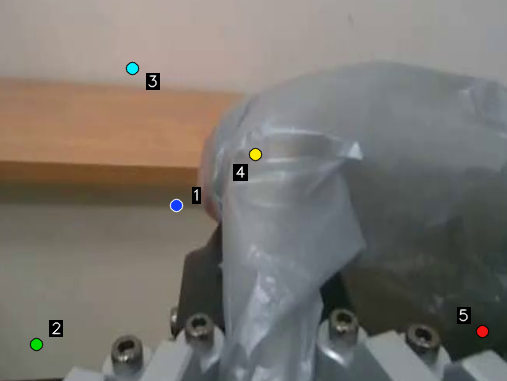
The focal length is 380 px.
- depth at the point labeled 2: 330 mm.
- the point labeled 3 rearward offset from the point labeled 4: 478 mm.
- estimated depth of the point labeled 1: 330 mm.
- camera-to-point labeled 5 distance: 163 mm.
